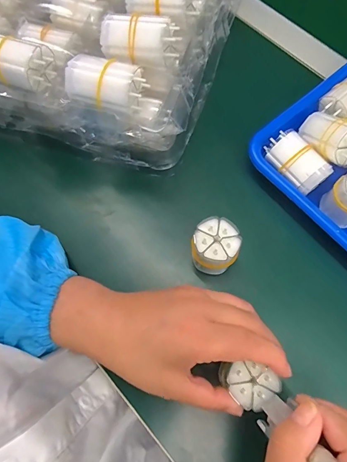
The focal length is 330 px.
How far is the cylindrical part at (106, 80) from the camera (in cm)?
27.1
